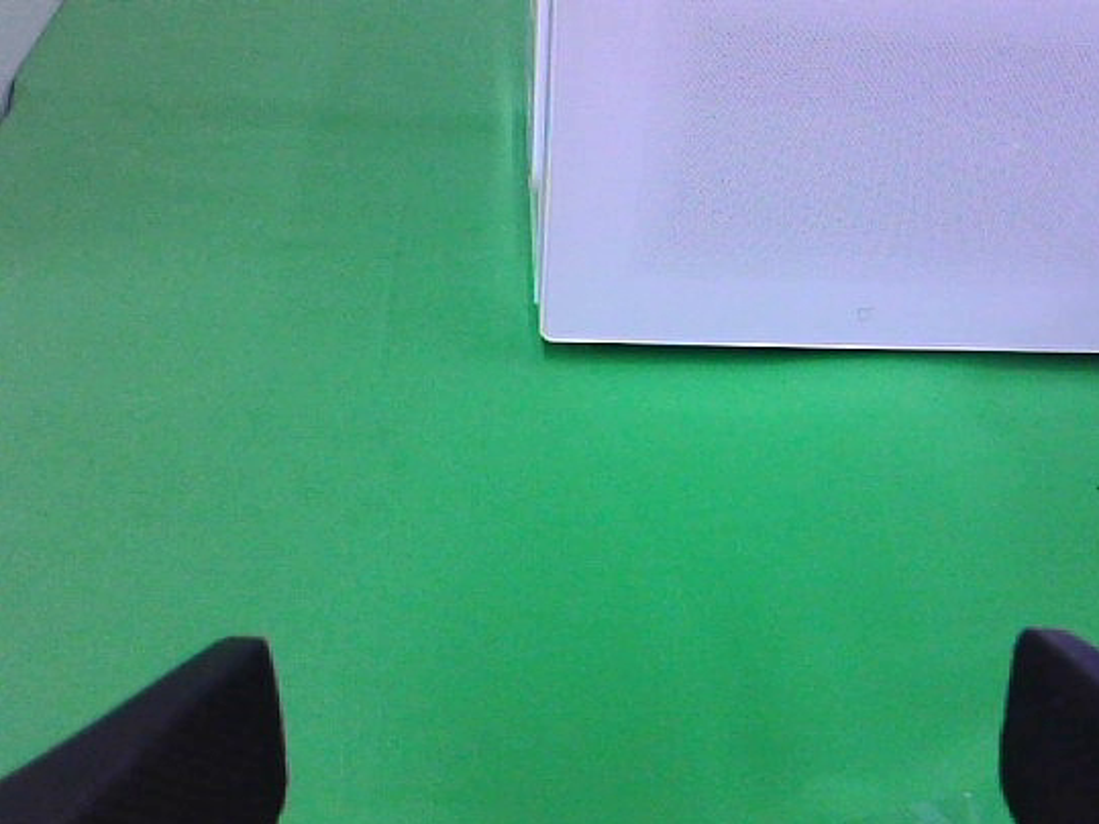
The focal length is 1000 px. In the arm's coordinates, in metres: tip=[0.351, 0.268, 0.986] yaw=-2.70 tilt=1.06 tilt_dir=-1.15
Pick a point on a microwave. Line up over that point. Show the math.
Microwave: pixel (916, 166)
Spot straight below the gripper: below the image
Gap right in the image ≈ 0.138 m
Gap up in the image ≈ 0.354 m
Image right, in the arm's axes = (cos(yaw), sin(yaw)) = (cos(-2.70), sin(-2.70)) = (-0.904, -0.427)
Image up, in the arm's axes = (-sin(yaw), cos(yaw)) = (0.427, -0.904)
Move = gap right × image right + gap up × image up = 0.138 × (-0.904, -0.427) + 0.354 × (0.427, -0.904) = (0.026, -0.379) m
Goal = tip + move = (0.351, 0.268) + (0.026, -0.379) = (0.377, -0.111) m
Length of the move = √(0.026² + (-0.379)²) = 0.380 m
Lined up already (within 0.02 m)? 0.380 ≥ 0.02, so no
